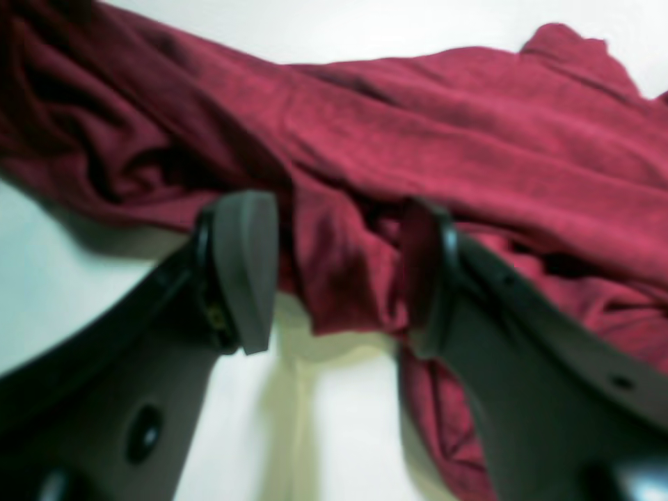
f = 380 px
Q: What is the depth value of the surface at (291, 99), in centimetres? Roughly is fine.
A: 16 centimeters
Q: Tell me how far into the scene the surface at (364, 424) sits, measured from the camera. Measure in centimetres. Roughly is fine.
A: 16 centimeters
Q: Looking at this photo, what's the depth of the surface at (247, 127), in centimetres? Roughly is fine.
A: 13 centimeters
